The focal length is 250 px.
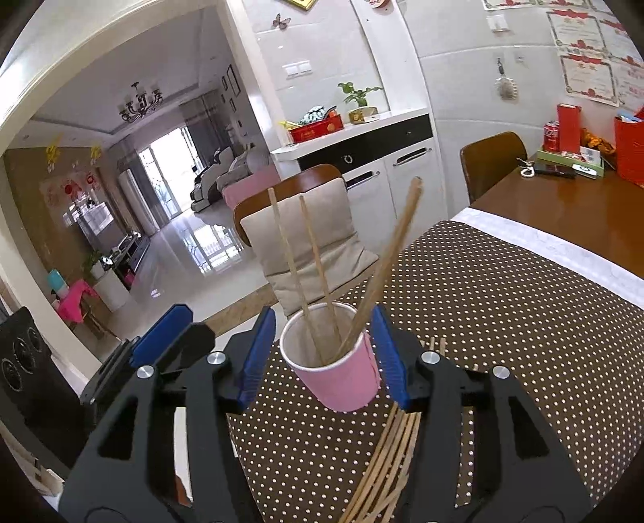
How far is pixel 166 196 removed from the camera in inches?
180.69

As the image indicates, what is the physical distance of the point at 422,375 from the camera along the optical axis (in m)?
0.072

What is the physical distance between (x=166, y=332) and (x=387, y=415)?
23.1 centimetres

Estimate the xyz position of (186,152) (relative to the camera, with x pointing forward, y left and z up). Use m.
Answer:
(4.514, 2.973, 2.065)

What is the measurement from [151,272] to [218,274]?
1.557 meters

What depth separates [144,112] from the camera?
101.80 inches

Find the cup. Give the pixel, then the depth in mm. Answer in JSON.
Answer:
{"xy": [342, 377], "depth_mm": 197}

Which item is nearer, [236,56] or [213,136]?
[236,56]

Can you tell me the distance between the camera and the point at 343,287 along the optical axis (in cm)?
89.0

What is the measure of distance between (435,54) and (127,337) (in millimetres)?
3337

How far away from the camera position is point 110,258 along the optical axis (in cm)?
263.3

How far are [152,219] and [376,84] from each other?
16.862 ft

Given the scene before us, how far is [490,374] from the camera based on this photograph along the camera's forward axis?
0.063 metres

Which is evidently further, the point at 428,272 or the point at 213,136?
the point at 213,136

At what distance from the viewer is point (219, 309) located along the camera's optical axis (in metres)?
1.812

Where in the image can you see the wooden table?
(563, 217)

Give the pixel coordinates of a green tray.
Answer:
[569, 163]

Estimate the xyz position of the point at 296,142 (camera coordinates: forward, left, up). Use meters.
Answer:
(1.147, 0.133, 0.517)

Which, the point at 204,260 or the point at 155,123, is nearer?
the point at 204,260

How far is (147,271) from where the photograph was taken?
118.60 inches
